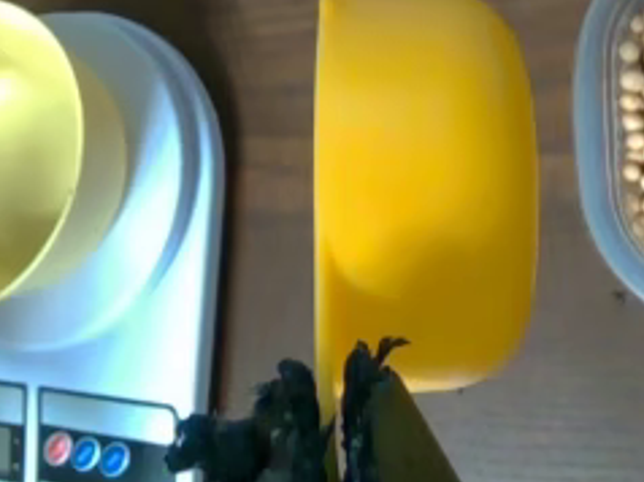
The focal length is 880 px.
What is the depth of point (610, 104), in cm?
25.2
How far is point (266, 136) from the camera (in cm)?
36.9
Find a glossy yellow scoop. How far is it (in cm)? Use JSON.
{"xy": [426, 120], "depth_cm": 11.0}
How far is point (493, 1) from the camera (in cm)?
34.3
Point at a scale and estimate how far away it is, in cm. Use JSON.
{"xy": [52, 385], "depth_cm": 36.1}
